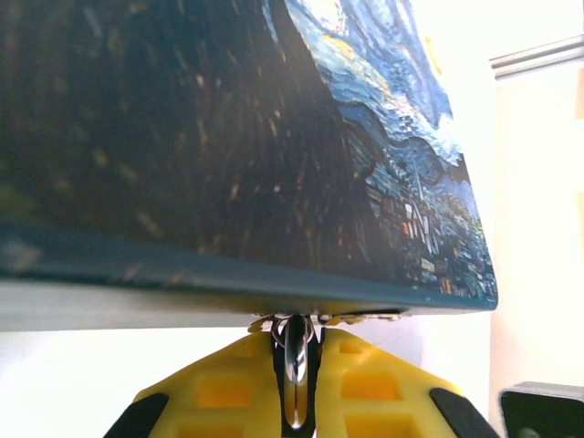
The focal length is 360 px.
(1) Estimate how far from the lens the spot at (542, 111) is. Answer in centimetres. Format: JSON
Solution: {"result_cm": 62.4}
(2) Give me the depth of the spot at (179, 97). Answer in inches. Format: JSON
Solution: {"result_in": 1.8}
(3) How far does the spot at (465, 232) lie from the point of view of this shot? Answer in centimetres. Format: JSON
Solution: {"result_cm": 11.2}
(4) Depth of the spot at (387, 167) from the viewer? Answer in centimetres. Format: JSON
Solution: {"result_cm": 8.5}
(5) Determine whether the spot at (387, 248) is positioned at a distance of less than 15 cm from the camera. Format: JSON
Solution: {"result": true}
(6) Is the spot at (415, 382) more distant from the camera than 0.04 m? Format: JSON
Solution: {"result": true}
